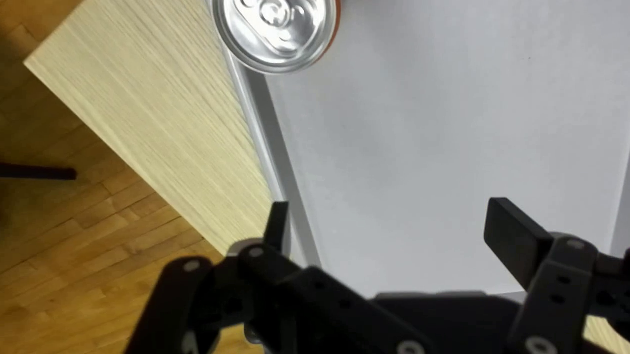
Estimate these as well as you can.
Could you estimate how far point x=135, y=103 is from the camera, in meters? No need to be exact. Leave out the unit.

0.30

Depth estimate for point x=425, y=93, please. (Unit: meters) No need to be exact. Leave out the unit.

0.27

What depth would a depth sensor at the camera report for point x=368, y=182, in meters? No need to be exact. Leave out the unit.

0.32

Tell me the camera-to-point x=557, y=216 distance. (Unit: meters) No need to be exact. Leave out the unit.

0.32

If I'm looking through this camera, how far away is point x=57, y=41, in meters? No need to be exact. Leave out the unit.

0.28

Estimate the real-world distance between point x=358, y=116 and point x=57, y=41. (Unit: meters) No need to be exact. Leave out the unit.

0.24

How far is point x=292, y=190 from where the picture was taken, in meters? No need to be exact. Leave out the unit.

0.32

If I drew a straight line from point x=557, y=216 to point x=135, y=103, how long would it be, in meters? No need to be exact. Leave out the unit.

0.37

